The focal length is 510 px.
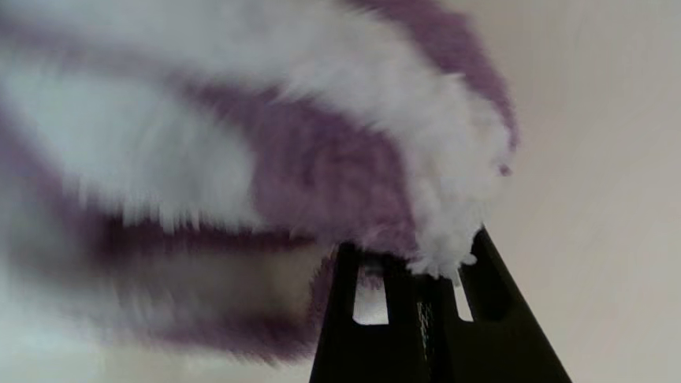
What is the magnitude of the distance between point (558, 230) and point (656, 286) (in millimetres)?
53

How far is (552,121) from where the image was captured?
0.141 metres

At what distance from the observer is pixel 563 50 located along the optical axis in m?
0.134

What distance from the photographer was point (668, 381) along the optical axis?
192mm

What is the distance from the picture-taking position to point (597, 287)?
0.547 ft

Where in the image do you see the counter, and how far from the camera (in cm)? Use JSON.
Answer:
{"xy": [610, 176], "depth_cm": 15.2}

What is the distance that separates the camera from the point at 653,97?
146mm

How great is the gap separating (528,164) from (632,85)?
0.126 feet

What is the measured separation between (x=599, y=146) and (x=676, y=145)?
30mm

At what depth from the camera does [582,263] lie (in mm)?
162

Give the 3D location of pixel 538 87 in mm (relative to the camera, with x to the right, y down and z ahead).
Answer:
(55, -29, 136)

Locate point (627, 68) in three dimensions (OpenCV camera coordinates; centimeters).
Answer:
(8.3, -3.5, 14.0)

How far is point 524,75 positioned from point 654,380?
0.139m

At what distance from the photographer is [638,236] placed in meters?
0.164

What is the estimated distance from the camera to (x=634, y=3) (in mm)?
133
